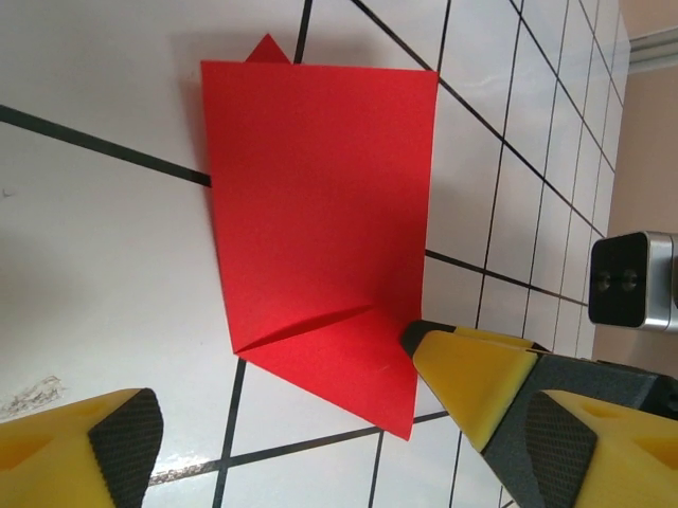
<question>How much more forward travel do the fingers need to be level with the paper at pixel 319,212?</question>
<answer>Approx. 8.6 cm</answer>
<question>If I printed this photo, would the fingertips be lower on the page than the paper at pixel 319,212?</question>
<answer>Yes</answer>
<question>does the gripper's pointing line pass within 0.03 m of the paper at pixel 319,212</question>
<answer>Yes</answer>
